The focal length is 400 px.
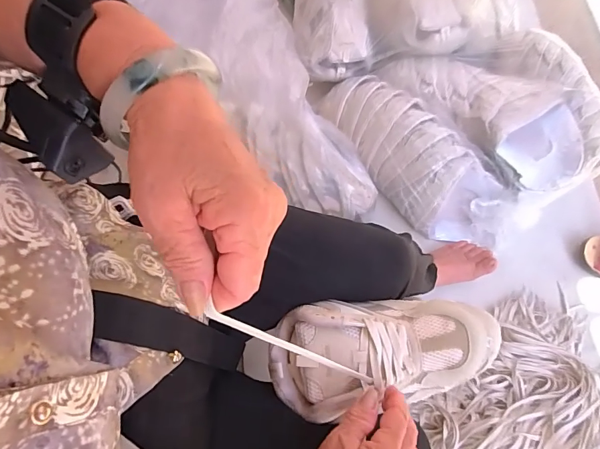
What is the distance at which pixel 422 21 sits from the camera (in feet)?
2.503

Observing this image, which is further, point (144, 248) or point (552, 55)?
point (552, 55)

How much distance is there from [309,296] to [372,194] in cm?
37.9

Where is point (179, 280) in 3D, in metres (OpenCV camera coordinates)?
(-0.058, 0.028, 0.190)

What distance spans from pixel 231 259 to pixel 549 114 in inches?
33.43

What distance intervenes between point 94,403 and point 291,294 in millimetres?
234

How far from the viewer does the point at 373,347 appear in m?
0.379

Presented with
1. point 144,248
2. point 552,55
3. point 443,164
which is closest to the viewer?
point 144,248

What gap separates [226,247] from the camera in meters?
0.181

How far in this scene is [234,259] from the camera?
0.600 feet

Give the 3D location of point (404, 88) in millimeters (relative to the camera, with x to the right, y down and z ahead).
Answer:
(195, -252, 792)

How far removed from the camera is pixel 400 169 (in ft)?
2.547

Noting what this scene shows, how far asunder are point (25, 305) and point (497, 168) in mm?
789

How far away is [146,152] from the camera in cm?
17.9

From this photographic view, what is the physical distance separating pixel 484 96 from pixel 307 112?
1.150 feet

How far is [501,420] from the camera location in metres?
0.682

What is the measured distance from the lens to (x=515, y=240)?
95.8 cm

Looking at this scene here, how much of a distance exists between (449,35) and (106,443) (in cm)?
84.8

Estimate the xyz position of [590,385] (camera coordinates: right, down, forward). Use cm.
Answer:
(51.8, 28.9, 71.6)

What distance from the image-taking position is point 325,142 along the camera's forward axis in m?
0.708

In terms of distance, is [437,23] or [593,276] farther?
[593,276]

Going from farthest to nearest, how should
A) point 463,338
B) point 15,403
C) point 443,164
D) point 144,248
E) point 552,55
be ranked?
point 552,55, point 443,164, point 463,338, point 144,248, point 15,403

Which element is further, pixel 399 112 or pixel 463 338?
pixel 399 112
